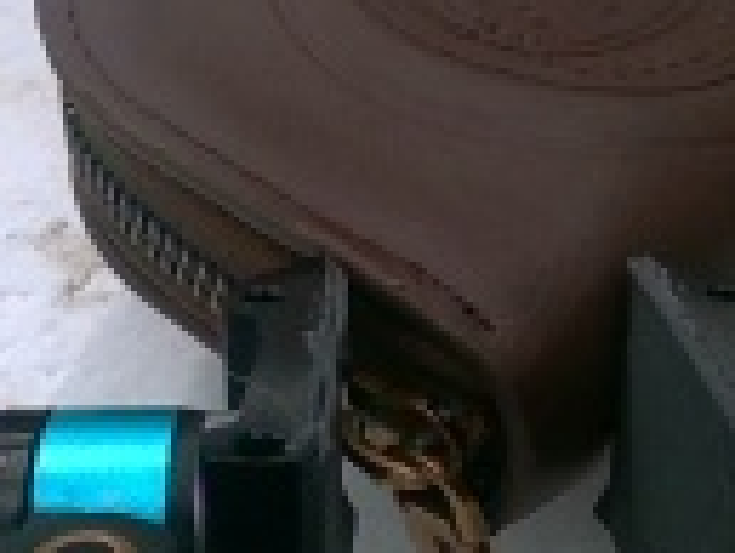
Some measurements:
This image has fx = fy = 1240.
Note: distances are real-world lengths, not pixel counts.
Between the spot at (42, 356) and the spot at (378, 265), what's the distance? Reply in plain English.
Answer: Going straight from the spot at (42, 356) to the spot at (378, 265) covers 3.5 in.
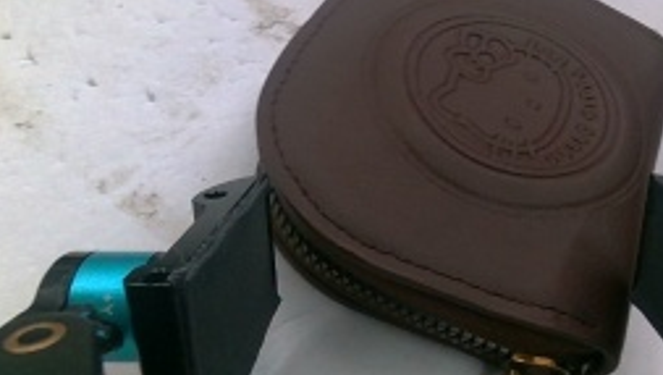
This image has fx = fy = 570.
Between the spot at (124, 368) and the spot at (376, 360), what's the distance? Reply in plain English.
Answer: Going straight from the spot at (124, 368) to the spot at (376, 360) covers 1.8 in.
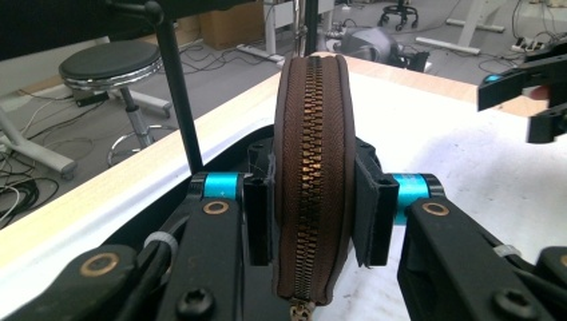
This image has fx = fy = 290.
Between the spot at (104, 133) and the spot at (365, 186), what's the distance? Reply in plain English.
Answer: Going straight from the spot at (104, 133) to the spot at (365, 186) covers 68.1 in.
